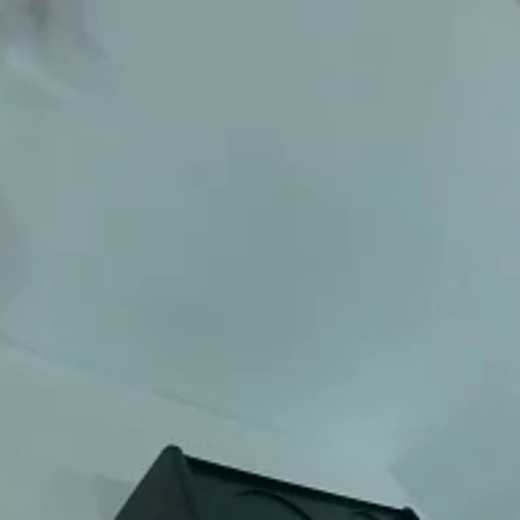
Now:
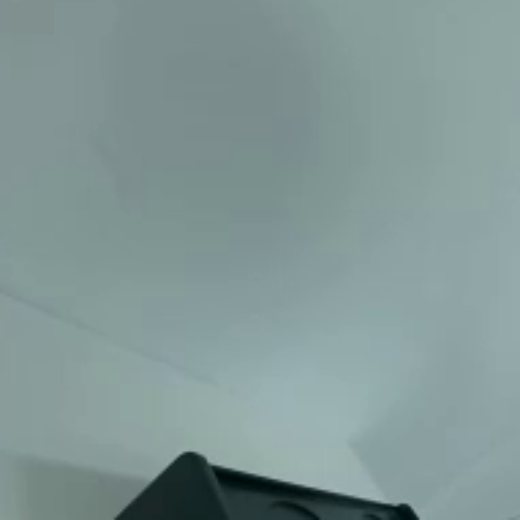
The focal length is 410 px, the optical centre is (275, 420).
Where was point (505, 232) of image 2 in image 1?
[500, 250]
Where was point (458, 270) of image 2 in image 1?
[462, 293]
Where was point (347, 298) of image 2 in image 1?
[355, 334]
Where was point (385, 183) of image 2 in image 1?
[364, 231]
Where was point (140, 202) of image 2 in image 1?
[160, 282]
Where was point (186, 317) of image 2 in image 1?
[213, 367]
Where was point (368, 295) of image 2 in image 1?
[375, 329]
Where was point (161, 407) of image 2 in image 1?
[196, 441]
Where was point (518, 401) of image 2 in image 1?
out of view
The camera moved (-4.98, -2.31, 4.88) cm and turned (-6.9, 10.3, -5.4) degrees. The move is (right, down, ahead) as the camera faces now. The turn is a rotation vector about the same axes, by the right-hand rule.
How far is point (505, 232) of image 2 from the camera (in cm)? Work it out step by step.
Same point in image 1: (500, 250)
Lens distortion: too large to triangulate
Estimated depth ≈ 41.5 cm
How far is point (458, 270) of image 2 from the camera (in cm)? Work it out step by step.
Same point in image 1: (462, 293)
Lens distortion: too large to triangulate
Estimated depth ≈ 43.4 cm
